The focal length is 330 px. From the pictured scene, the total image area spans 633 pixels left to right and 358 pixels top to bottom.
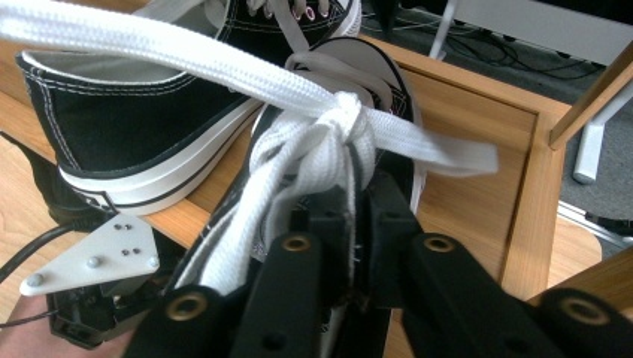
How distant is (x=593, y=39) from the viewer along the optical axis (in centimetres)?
136.9

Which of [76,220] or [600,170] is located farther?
[600,170]

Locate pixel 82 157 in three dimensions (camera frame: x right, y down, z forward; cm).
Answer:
(-9.9, -0.9, 13.6)

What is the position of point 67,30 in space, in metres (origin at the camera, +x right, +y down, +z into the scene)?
(-0.055, -0.033, 0.072)

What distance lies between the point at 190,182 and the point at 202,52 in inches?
4.04

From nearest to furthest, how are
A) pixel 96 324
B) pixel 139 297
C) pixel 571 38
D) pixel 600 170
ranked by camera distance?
pixel 96 324, pixel 139 297, pixel 600 170, pixel 571 38

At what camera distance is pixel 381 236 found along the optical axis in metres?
0.078

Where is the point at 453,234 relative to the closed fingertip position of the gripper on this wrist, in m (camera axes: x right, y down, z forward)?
(0.065, 0.024, 0.063)

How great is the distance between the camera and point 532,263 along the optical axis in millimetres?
162

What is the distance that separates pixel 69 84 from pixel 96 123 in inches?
0.68

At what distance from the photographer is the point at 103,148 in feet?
0.447

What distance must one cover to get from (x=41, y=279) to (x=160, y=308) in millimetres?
167

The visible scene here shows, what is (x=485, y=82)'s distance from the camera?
0.254 meters

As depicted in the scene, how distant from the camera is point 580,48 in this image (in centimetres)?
140.9

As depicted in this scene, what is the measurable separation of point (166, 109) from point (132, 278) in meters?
0.139

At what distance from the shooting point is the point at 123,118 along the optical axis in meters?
0.133

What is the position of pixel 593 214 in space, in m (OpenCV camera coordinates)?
(0.986, 0.127, 1.144)

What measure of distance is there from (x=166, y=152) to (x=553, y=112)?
0.848 feet

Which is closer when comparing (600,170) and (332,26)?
(332,26)

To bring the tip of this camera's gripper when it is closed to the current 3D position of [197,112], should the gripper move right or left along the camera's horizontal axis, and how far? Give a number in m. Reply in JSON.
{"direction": "left", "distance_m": 0.067}

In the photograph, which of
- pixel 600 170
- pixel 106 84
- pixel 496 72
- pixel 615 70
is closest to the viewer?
pixel 106 84

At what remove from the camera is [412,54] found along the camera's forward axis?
27.3cm

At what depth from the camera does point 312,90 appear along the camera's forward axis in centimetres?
9.2

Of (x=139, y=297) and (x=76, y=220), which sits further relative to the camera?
(x=76, y=220)

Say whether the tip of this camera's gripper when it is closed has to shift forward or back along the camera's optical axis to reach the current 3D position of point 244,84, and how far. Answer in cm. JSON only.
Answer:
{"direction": "back", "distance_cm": 2.7}

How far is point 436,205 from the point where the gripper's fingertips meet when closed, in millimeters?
96

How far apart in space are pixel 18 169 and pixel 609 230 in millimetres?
1512
